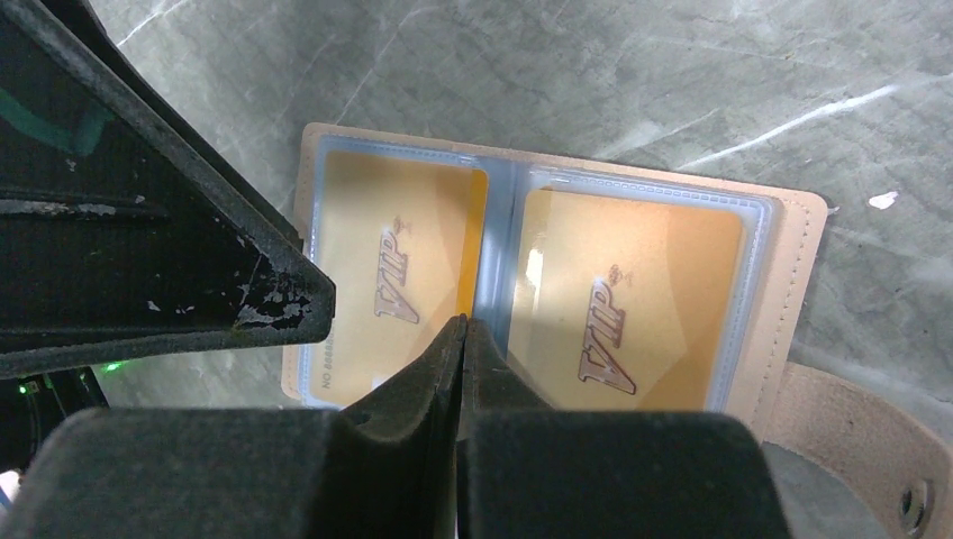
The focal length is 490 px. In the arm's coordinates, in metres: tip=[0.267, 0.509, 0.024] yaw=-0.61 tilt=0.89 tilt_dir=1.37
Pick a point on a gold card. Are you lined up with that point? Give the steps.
Gold card: pixel (626, 268)
Where the gripper would land if it went straight down: (479, 323)
Offset right in the image: about 0.047 m
Offset up in the image: about 0.020 m
Image right, in the arm's axes = (cos(yaw), sin(yaw)) = (cos(-0.61), sin(-0.61)) = (0.820, -0.573)
Image up, in the arm's axes = (-sin(yaw), cos(yaw)) = (0.573, 0.820)
Move = offset right * image right + offset up * image up = 0.047 * (0.820, -0.573) + 0.020 * (0.573, 0.820) = (0.050, -0.011) m
New position = tip + move = (0.267, 0.509) + (0.050, -0.011) = (0.317, 0.498) m
Distance to move = sqrt(0.050^2 + (-0.011)^2) = 0.051 m
Lined up (within 0.02 m)? 0.051 >= 0.02, so no
